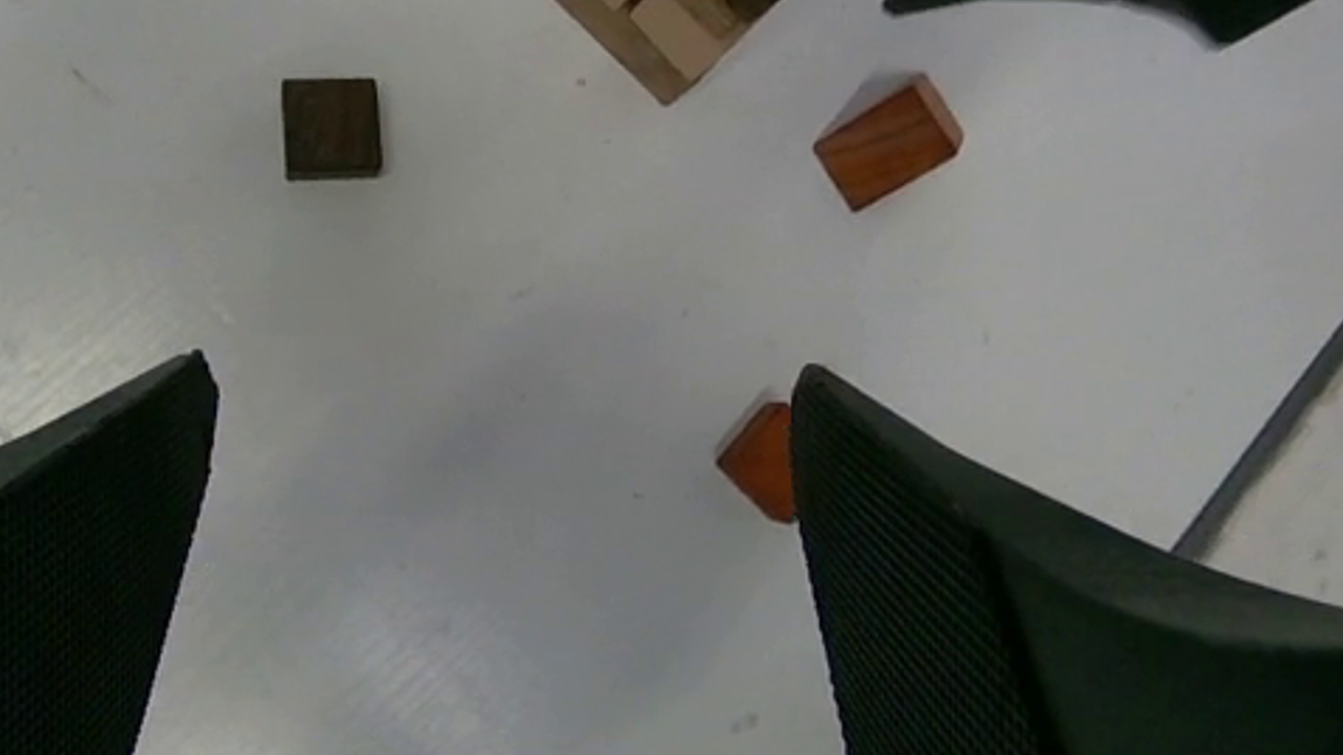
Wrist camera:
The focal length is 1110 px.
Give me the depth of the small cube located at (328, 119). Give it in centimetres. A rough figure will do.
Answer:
35 cm
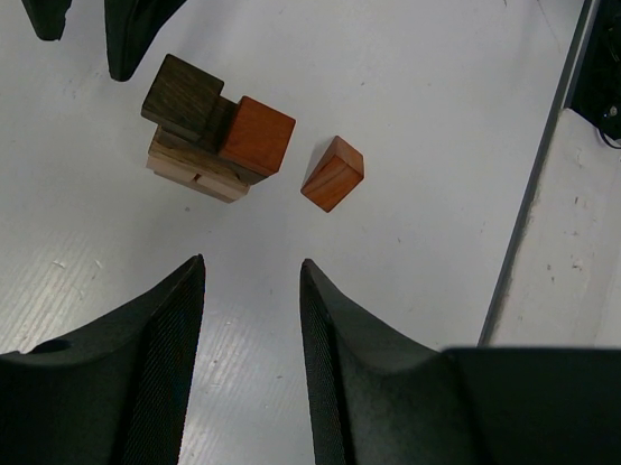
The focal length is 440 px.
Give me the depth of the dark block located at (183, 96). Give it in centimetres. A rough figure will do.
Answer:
20 cm
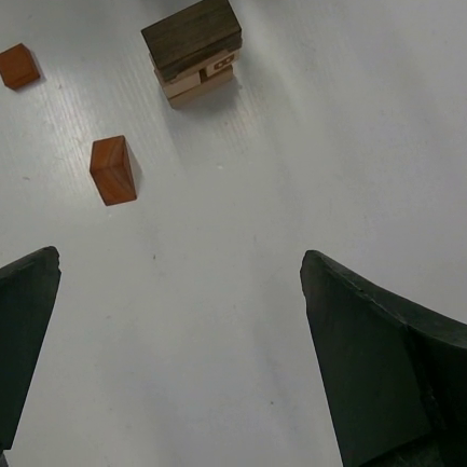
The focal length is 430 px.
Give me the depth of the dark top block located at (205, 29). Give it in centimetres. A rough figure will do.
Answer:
27 cm
